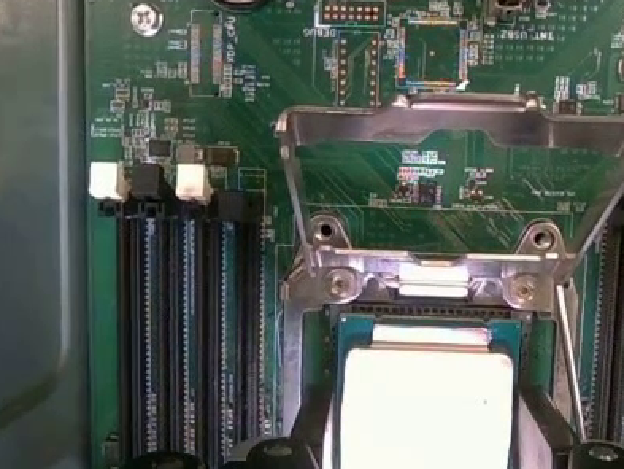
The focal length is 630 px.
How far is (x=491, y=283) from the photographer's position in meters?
0.152

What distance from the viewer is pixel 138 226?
163 mm

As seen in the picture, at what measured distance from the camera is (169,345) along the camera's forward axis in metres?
0.167

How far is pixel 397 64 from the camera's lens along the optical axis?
0.154 m

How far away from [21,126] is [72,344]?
0.188 ft

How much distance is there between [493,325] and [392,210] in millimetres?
38

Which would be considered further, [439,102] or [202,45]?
[202,45]

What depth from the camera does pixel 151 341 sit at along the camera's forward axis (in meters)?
0.168

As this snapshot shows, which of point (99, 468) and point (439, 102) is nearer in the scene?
point (439, 102)

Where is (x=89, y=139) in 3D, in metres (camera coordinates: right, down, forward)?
(-0.057, -0.025, 0.167)

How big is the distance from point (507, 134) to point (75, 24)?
0.115 m

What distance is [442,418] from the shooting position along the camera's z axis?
155 millimetres

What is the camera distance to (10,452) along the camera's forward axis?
5.75 inches

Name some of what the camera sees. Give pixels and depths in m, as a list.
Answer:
- single cpu [426, 433]: 0.156 m

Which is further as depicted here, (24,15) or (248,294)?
(248,294)

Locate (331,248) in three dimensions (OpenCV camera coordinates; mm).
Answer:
(5, 3, 145)

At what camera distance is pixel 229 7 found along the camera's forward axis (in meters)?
0.156

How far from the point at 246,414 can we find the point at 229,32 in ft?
0.324
